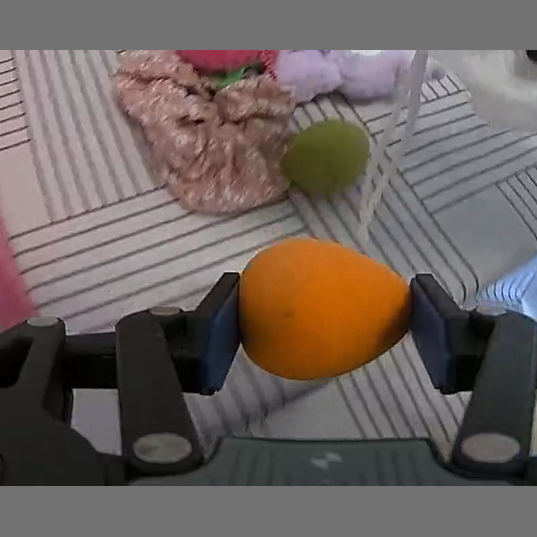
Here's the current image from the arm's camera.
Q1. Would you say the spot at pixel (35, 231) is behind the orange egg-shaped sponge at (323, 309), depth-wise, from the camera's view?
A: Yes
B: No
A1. A: Yes

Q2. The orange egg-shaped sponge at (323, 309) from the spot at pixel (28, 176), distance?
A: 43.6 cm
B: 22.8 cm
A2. B: 22.8 cm

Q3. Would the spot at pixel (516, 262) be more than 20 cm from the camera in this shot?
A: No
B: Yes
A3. B: Yes

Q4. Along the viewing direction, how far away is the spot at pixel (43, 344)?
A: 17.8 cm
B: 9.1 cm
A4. B: 9.1 cm

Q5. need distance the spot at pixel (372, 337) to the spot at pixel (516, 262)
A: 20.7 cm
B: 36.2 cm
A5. A: 20.7 cm

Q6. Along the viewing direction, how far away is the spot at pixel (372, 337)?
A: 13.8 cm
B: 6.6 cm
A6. A: 13.8 cm

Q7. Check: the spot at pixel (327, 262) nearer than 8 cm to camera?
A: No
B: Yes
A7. A: No

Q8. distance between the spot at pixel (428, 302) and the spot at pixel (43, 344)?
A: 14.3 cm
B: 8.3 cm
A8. B: 8.3 cm

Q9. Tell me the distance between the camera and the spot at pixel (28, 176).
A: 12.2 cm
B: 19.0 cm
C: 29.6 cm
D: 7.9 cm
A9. C: 29.6 cm

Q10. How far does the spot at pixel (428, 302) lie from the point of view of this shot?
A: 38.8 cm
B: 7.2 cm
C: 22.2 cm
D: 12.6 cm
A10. D: 12.6 cm

